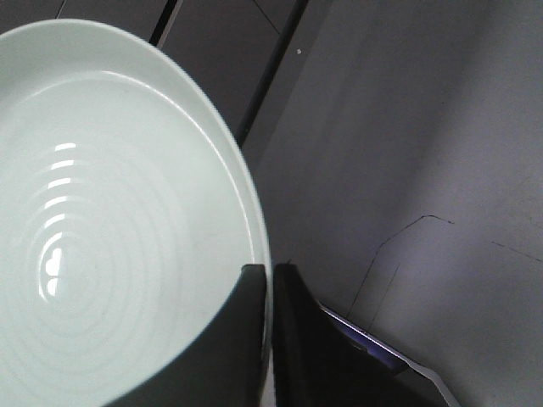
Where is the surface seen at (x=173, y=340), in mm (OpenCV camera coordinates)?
(-37, 56, 156)

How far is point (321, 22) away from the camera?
4.446 ft

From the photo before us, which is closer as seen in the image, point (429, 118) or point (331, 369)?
point (331, 369)

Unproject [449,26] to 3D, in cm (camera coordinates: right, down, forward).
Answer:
(48.5, -45.2, 116.3)

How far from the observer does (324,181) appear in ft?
3.91

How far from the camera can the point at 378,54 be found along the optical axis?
1231 millimetres

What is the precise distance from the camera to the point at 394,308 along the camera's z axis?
1025 mm

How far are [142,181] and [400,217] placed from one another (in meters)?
0.98

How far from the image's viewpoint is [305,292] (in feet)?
0.32

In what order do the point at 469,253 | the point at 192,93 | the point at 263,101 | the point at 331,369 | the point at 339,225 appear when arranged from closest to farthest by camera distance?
the point at 331,369, the point at 192,93, the point at 469,253, the point at 339,225, the point at 263,101

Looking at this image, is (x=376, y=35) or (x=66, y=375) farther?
(x=376, y=35)

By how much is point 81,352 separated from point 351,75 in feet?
3.93

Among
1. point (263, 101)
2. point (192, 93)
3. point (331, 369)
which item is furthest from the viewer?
point (263, 101)

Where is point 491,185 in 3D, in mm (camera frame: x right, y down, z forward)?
(523, -13, 1011)

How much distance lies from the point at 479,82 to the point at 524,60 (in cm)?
11.2

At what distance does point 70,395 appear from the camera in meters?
0.17

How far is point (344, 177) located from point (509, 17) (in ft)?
1.94

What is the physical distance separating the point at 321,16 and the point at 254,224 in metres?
1.36

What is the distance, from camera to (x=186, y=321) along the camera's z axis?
0.15m

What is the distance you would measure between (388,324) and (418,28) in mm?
819

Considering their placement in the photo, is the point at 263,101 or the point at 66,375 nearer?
the point at 66,375

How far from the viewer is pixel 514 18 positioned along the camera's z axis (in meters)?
1.09

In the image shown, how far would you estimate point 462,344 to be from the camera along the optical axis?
947 millimetres
